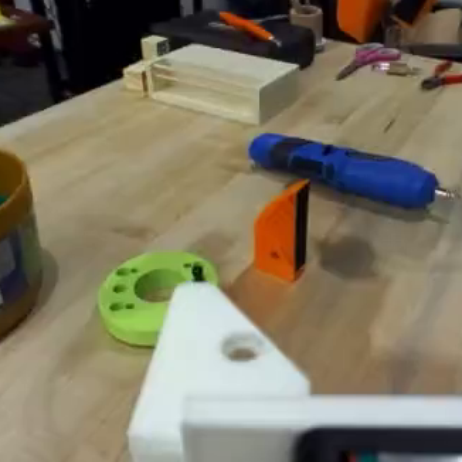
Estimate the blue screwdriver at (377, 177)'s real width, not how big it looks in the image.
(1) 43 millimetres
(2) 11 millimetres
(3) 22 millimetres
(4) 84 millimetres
(1) 43 millimetres
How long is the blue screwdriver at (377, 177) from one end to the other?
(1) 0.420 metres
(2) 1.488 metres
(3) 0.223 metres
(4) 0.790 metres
(3) 0.223 metres
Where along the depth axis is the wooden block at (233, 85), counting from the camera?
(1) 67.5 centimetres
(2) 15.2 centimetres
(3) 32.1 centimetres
(1) 67.5 centimetres
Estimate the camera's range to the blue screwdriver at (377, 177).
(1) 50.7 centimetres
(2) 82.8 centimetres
(1) 50.7 centimetres
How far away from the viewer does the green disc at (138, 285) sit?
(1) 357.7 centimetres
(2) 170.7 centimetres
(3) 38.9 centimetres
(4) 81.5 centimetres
(3) 38.9 centimetres
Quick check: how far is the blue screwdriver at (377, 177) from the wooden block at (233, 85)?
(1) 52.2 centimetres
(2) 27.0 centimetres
(2) 27.0 centimetres
